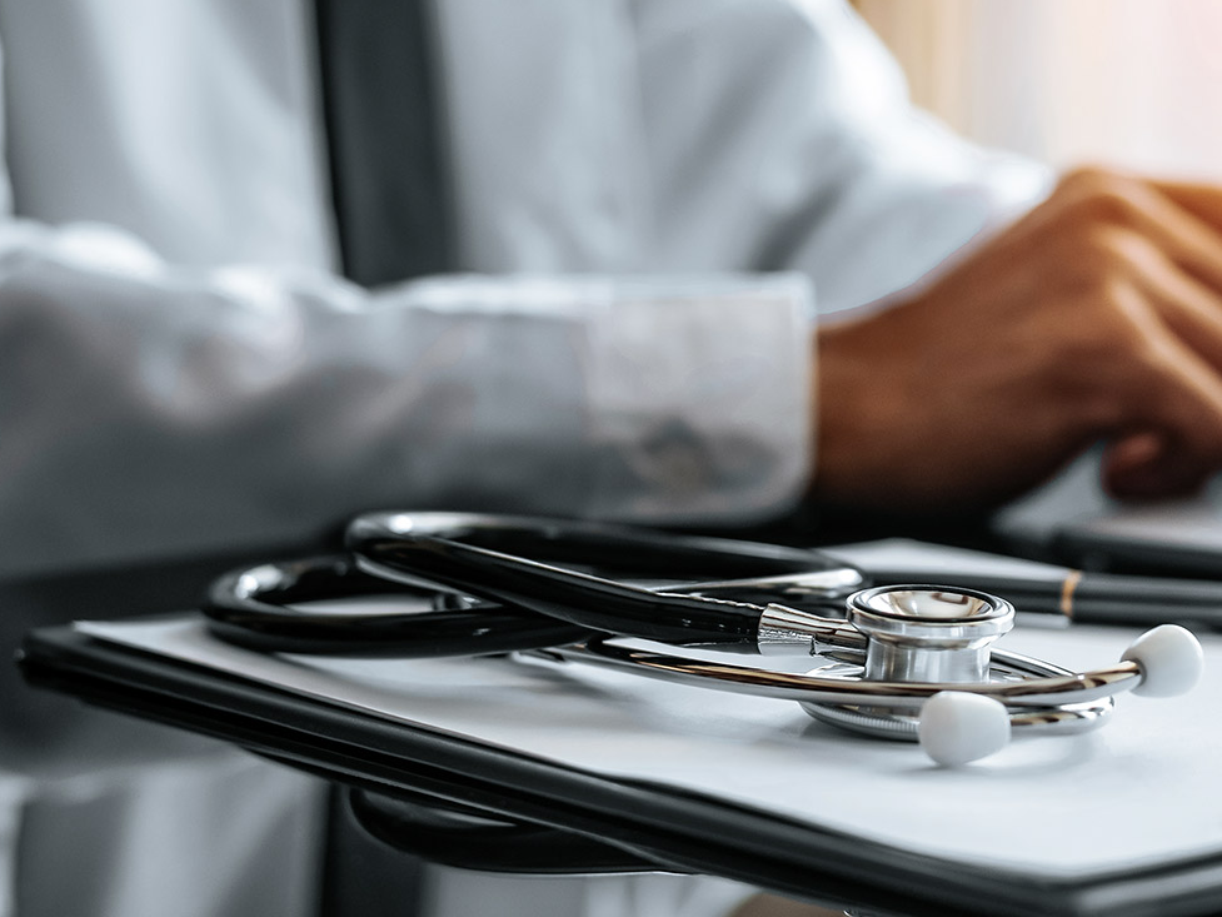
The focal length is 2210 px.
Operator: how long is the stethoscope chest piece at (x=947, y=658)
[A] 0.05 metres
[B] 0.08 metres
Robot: A
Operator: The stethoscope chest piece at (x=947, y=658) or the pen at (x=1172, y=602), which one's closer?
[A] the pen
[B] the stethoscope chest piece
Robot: B
